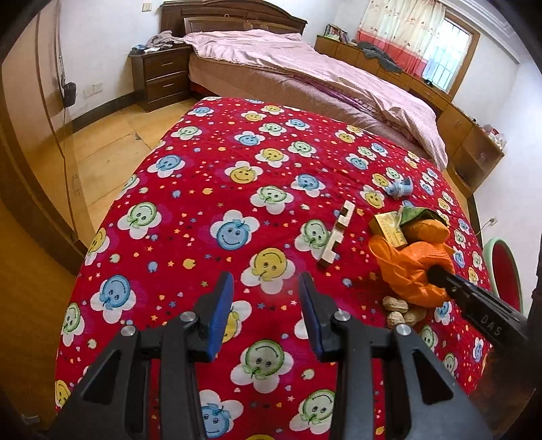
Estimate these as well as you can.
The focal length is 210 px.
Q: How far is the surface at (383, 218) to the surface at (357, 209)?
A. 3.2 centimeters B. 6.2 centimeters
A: A
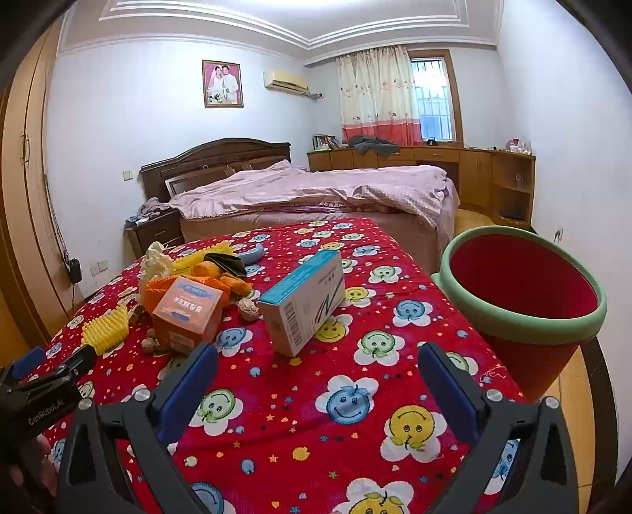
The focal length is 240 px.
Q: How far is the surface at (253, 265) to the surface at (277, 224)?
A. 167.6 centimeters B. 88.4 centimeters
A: B
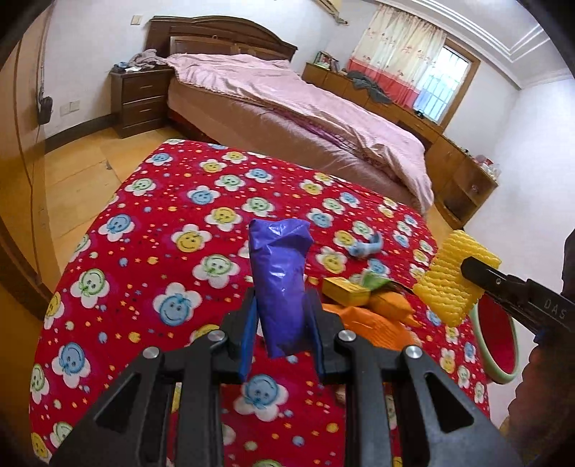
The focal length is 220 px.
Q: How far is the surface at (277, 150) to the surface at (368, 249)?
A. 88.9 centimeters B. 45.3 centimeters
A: A
